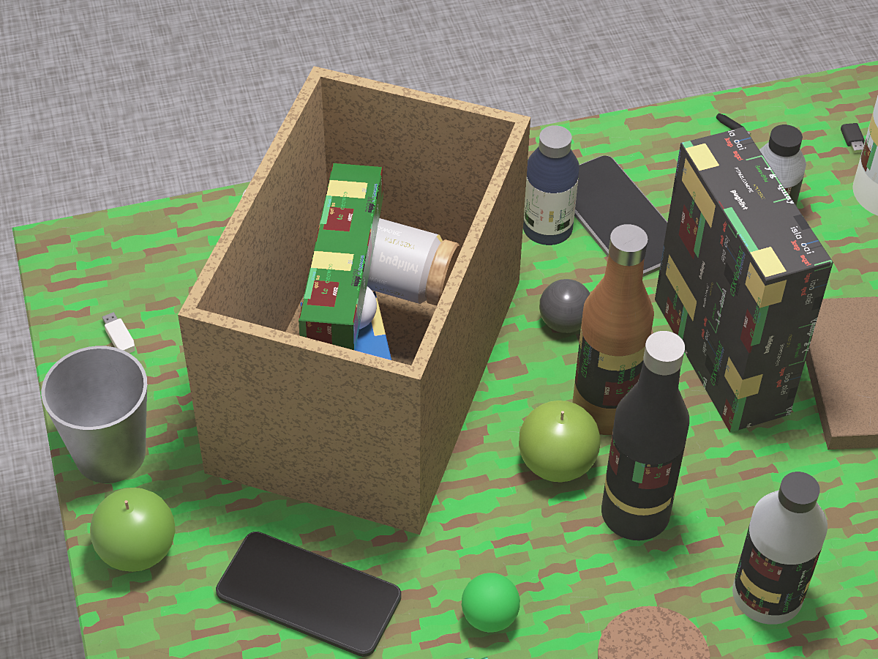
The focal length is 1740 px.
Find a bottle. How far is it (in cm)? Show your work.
Location: (781, 550)
Edges: (745, 537), (818, 557)
Span in the image = √((818 − 745)² + (557 − 537)²) = 76 px
Actual span ≈ 5.8 cm
Distance = focal length × actual span ÷ span in the image = 1740 × 5.8 ÷ 76 = 132.8 cm
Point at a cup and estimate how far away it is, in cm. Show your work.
Location: (99, 401)
Edges: (94, 346), (94, 480)
Span in the image = 480 − 346 = 134 px
Actual span ≈ 11.8 cm
Distance = focal length × actual span ÷ span in the image = 1740 × 11.8 ÷ 134 = 153.2 cm
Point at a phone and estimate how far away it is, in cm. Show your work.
Location: (309, 593)
Edges: (231, 561), (387, 624)
Span in the image = √((387 − 231)² + (624 − 561)²) = 168 px
Actual span ≈ 14.5 cm
Distance = focal length × actual span ÷ span in the image = 1740 × 14.5 ÷ 168 = 150.2 cm
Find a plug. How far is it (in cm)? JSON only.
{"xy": [118, 333], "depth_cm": 162.1}
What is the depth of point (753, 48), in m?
2.867
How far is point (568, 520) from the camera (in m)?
1.509
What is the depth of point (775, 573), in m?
1.387
